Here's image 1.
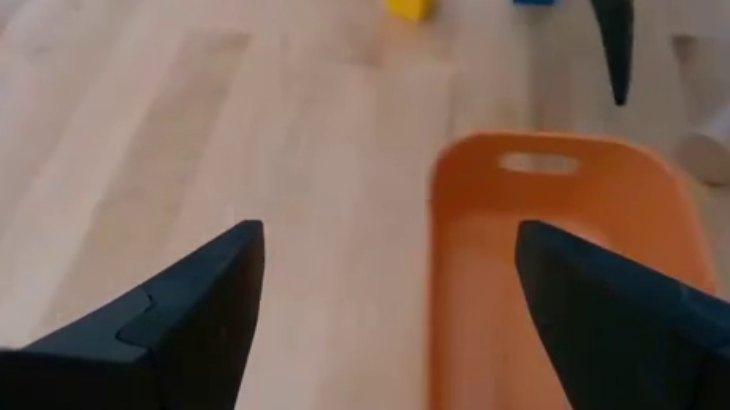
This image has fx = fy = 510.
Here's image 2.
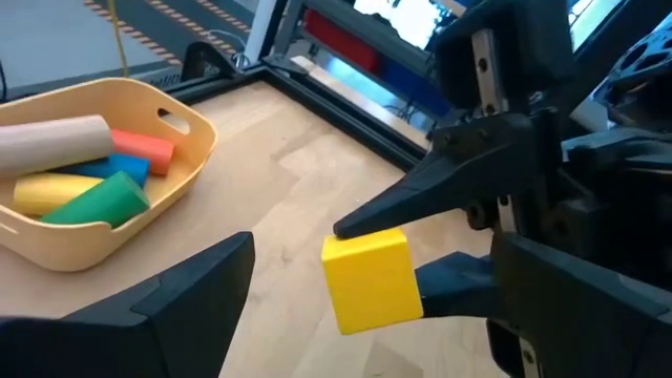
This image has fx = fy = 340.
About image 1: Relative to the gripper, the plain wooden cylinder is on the right.
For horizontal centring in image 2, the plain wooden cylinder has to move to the right.
